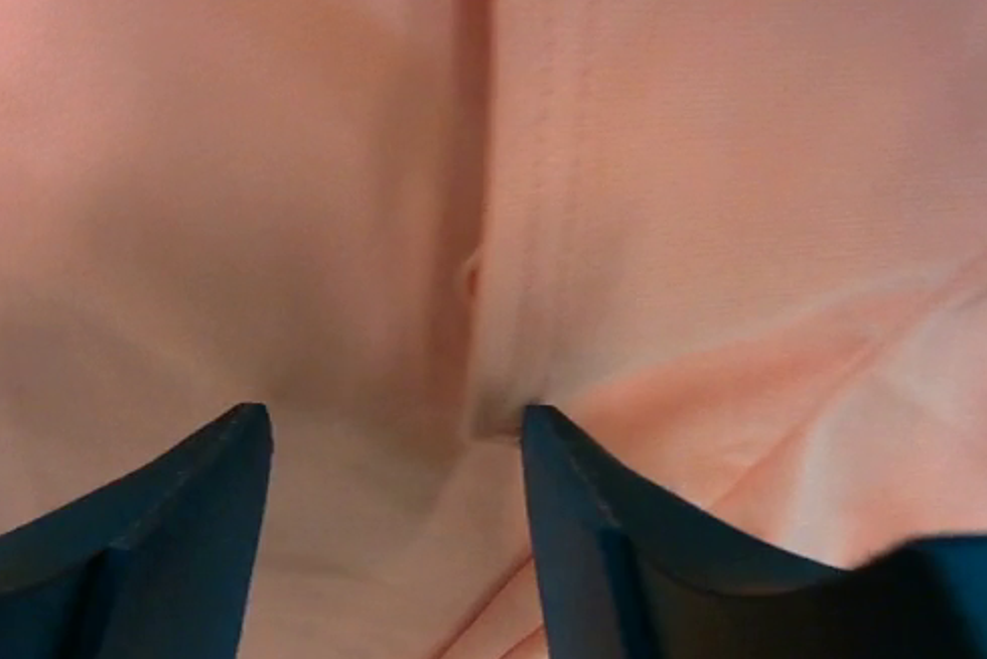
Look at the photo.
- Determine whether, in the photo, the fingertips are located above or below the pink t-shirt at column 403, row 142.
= below
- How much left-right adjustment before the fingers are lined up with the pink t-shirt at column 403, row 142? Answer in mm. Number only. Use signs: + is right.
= 3
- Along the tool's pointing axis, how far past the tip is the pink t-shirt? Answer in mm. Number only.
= 27
